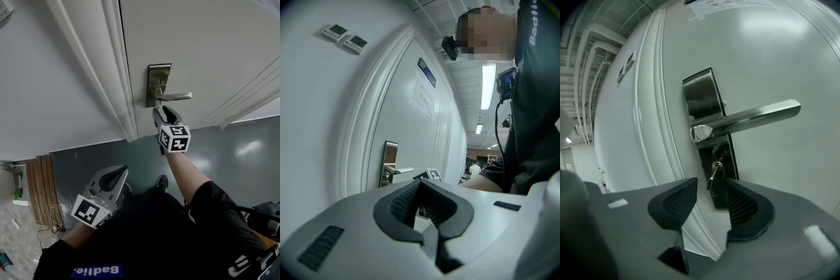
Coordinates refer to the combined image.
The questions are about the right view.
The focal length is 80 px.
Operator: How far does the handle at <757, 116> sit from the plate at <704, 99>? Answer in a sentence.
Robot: The vector from the plate at <704, 99> to the handle at <757, 116> has a length of 4.2in.
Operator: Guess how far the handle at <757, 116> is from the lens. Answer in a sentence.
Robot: Seen from the camera, the handle at <757, 116> lies at a depth of 2.6in.
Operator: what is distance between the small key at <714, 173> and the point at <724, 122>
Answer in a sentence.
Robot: The straight-line distance between the small key at <714, 173> and the point at <724, 122> is 4.5in.
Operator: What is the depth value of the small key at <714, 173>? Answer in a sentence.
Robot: From the viewpoint of this photo, the small key at <714, 173> is 6.2in away.
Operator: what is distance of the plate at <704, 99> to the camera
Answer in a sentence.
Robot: From the lens, the plate at <704, 99> is about 5.8in away.
